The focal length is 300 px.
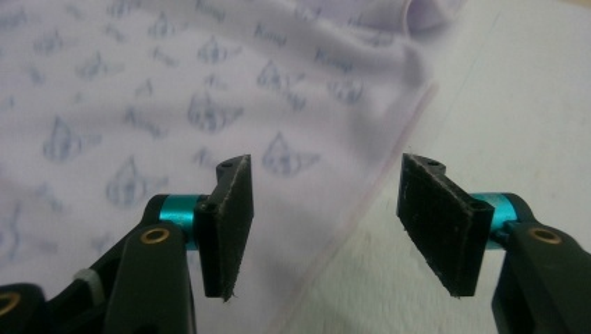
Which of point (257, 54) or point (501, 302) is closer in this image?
point (501, 302)

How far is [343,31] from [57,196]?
0.718 feet

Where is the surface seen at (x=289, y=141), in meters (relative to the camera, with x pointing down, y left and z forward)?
(-0.015, 0.003, 0.176)

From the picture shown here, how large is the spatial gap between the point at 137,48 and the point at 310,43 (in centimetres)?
13.1

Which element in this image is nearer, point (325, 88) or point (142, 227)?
point (142, 227)

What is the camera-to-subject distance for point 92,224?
14.7 cm

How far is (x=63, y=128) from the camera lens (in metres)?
0.18

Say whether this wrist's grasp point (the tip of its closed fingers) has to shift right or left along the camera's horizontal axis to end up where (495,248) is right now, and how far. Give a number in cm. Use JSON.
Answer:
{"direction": "right", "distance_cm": 4.1}

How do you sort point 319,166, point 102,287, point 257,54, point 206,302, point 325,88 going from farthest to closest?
point 257,54, point 325,88, point 319,166, point 206,302, point 102,287

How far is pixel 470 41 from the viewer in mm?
231

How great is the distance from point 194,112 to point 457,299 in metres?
0.17

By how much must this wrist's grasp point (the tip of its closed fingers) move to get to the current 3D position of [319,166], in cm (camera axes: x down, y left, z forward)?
(-0.7, -0.5, 5.4)

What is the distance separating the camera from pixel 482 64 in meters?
0.21

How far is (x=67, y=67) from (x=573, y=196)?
1.062 ft

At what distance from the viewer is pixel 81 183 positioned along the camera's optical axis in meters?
0.16

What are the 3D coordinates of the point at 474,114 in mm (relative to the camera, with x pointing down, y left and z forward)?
(-32, -112, 187)

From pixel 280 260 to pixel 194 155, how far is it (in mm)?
78

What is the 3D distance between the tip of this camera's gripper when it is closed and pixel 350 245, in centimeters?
4.5

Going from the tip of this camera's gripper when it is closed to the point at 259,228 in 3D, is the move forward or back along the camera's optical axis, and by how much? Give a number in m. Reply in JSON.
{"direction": "forward", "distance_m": 0.034}

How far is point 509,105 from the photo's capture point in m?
0.19

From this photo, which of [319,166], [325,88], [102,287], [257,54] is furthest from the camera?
[257,54]

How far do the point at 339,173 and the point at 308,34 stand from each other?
0.427ft

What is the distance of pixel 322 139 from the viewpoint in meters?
0.18

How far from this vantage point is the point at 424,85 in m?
0.20

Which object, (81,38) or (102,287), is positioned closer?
(102,287)

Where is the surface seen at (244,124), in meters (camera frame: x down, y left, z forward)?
(-0.025, 0.031, 0.183)

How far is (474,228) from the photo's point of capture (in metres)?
0.07
